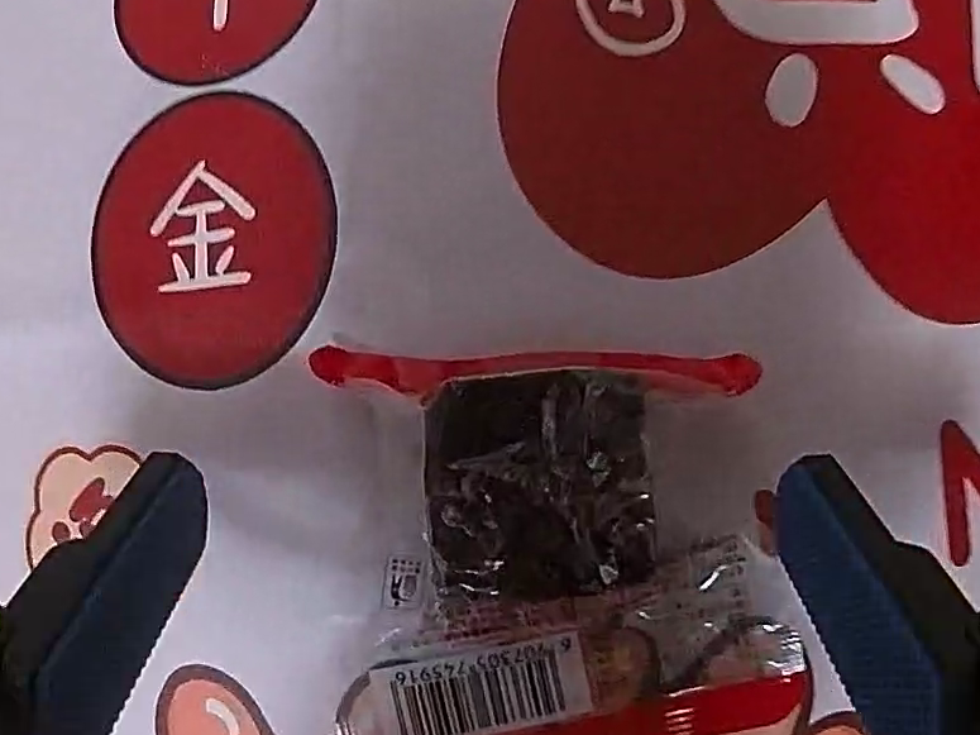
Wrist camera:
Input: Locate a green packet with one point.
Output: I can't find the green packet in this picture.
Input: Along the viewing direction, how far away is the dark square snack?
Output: about 0.12 m
